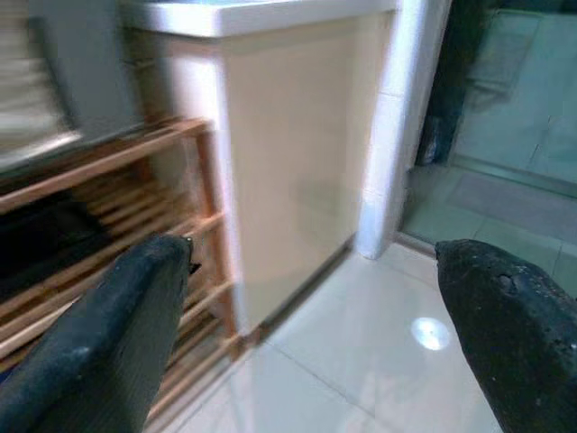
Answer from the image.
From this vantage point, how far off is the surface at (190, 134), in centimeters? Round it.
Roughly 59 cm from the viewpoint.
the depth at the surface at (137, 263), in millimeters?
About 73 mm.
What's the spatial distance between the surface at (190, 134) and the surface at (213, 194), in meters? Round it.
0.13 m
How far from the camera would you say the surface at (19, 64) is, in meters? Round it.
Roughly 0.41 m.
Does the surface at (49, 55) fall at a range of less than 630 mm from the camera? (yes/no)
Yes.
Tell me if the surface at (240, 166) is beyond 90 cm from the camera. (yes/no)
No.
